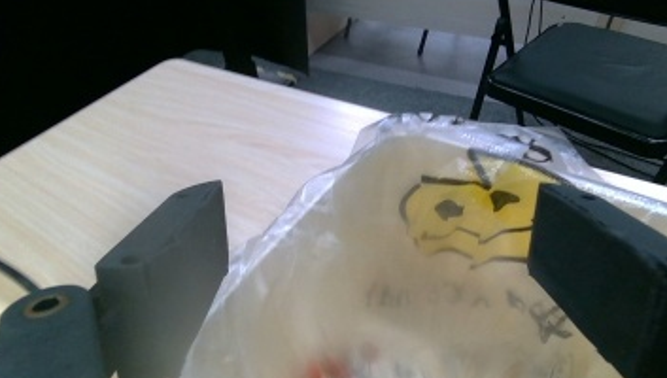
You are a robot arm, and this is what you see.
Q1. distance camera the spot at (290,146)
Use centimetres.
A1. 46.7 cm.

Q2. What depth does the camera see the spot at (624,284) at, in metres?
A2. 0.069 m.

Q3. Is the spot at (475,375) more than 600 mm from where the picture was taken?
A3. No.

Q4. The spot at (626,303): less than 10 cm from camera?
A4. Yes.

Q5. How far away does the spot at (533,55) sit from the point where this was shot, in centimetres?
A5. 102.3 cm.

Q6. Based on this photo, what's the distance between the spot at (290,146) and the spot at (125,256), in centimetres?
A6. 40.4 cm.

